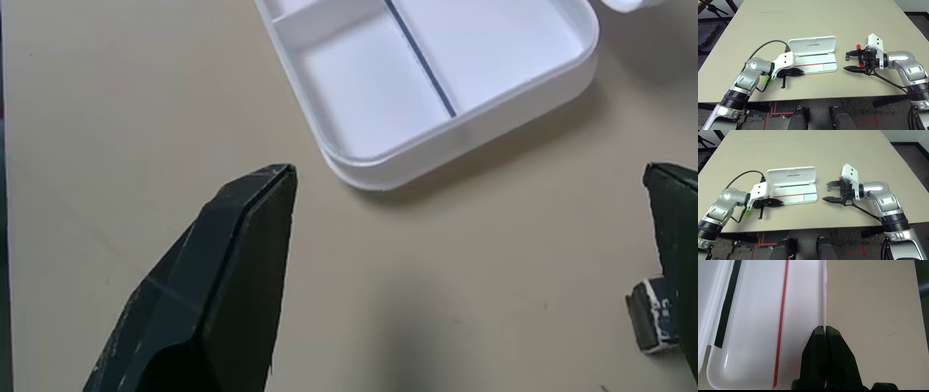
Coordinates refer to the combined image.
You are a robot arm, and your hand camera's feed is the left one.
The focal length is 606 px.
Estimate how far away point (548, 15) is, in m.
0.199
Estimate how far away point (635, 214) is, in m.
0.169
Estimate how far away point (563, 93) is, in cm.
18.5
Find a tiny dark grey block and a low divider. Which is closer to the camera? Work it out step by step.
Tiny dark grey block: pixel (654, 315), depth ≈ 14.2 cm
Low divider: pixel (323, 11), depth ≈ 20.6 cm
Compare the depths: 14.2 < 20.6
Answer: tiny dark grey block
